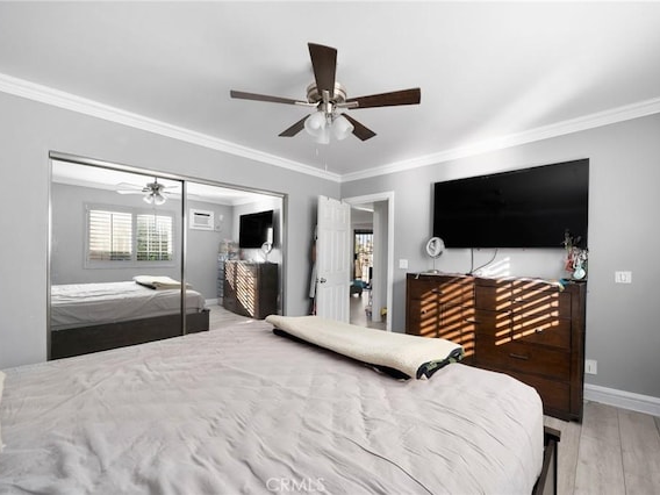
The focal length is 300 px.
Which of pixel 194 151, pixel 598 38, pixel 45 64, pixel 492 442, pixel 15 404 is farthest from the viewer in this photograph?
pixel 194 151

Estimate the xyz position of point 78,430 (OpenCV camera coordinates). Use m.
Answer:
(-0.74, 0.54, 0.92)

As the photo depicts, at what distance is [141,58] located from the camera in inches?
77.9

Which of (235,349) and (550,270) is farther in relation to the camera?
(550,270)

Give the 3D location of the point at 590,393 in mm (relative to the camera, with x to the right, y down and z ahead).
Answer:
(2295, 1281, 2608)

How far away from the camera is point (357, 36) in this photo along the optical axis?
1.72 m

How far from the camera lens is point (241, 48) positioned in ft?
6.05

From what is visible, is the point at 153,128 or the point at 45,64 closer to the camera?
the point at 45,64

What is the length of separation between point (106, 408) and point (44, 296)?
6.42 ft

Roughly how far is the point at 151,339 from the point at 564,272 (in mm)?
3965

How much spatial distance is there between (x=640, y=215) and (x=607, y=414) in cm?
164

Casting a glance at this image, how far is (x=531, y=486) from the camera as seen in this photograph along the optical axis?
0.99 meters

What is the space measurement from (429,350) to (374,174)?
3276mm

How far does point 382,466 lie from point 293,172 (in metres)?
3.77

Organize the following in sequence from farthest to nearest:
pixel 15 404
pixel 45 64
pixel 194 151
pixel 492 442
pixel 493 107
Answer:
1. pixel 194 151
2. pixel 493 107
3. pixel 45 64
4. pixel 15 404
5. pixel 492 442

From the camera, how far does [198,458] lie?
0.79 metres

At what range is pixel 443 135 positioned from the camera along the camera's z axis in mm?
3076

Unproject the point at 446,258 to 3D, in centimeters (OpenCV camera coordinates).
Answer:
(139, 13, 357)

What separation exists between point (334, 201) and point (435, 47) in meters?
2.64

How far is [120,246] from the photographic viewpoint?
2875 millimetres

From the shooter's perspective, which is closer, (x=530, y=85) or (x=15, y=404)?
(x=15, y=404)

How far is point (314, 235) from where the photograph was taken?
4374 millimetres

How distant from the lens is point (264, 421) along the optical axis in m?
0.97
